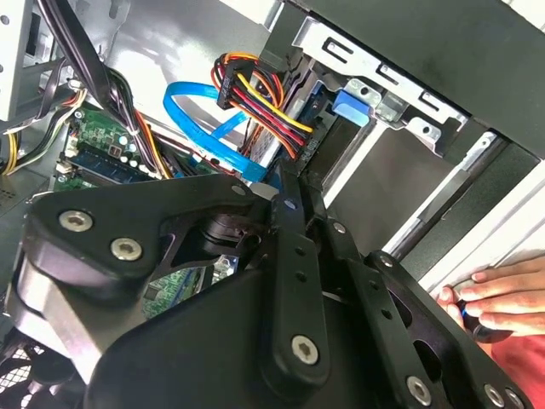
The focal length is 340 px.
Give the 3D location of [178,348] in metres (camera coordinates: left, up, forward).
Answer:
(0.017, -0.027, 0.062)

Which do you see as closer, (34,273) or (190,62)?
(34,273)

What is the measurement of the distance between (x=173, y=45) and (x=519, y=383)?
29.19 inches

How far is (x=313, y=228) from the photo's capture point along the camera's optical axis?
5.32 inches

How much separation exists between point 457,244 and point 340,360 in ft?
0.412

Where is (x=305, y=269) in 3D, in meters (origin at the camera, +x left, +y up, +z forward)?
(-0.009, -0.018, 0.089)

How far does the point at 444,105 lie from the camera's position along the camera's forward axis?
0.142 meters

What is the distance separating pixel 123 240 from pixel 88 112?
27.6 cm

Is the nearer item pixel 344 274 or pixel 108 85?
pixel 344 274

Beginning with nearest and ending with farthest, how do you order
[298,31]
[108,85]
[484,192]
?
1. [298,31]
2. [484,192]
3. [108,85]

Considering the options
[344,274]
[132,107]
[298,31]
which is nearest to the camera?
[344,274]

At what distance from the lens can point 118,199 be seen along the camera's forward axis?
0.084 metres

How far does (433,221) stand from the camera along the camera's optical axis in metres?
0.169

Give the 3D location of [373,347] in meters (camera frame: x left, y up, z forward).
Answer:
(-0.024, -0.033, 0.077)

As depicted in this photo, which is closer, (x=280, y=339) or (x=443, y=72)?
(x=280, y=339)

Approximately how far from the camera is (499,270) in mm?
400

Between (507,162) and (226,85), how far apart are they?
133 mm

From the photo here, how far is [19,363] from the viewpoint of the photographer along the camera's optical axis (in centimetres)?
32.4

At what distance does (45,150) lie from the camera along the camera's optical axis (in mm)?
312

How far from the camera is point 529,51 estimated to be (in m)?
0.128

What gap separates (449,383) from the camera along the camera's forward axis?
0.088 meters

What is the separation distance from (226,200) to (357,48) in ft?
0.262

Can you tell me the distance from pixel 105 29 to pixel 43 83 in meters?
0.057
